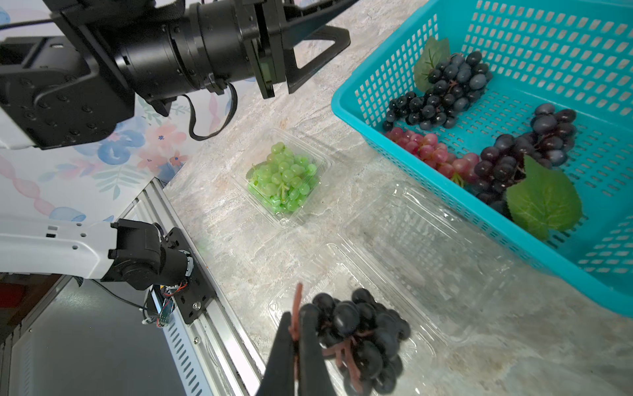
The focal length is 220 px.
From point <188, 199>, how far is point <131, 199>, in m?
roughly 0.239 m
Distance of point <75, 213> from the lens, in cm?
roughly 59.3 cm
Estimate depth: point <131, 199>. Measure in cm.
roughly 66.2 cm
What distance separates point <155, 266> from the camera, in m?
roughly 0.365 m
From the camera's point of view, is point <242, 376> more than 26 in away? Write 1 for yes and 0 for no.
0
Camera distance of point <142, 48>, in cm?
roughly 16.3 cm
